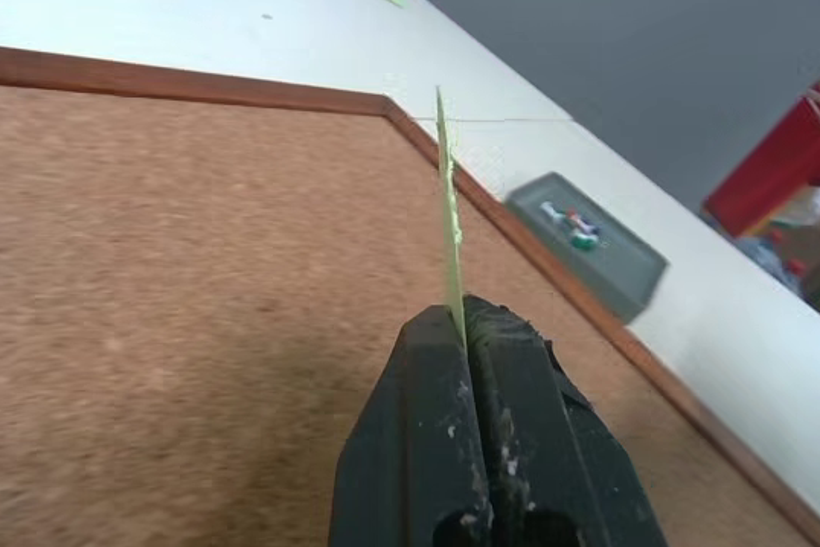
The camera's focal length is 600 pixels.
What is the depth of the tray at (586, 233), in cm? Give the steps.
Physical size ≈ 9.9 cm
Edge pixels: (533, 180), (650, 297)
Size in the image = √((650 - 533)² + (297 - 180)²) = 165 px
Depth = focal length × physical size / size in the image = 600 × 9.9 / 165 = 36.0 cm
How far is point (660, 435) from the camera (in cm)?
22.1
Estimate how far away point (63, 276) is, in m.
0.137
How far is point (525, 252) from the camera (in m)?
0.272
